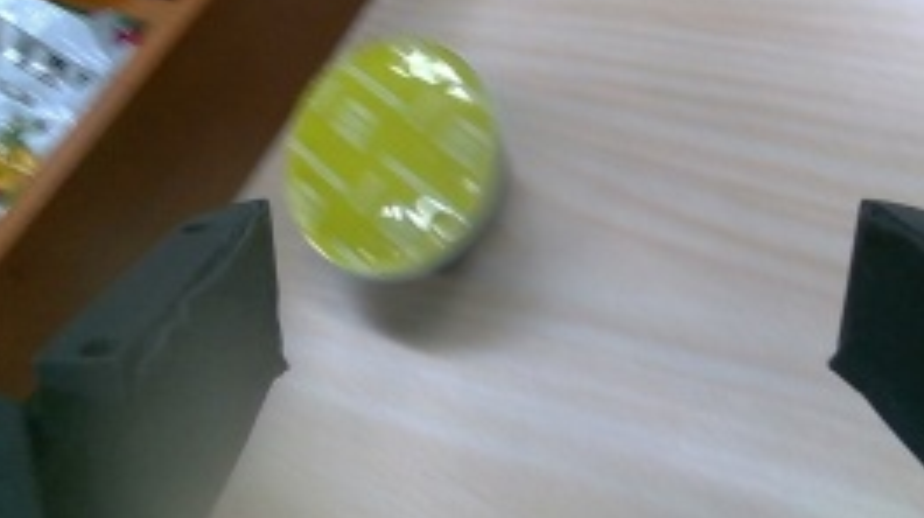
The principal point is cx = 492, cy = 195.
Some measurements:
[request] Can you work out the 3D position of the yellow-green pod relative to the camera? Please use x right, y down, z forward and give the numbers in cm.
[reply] (-2.2, -0.9, 17.0)
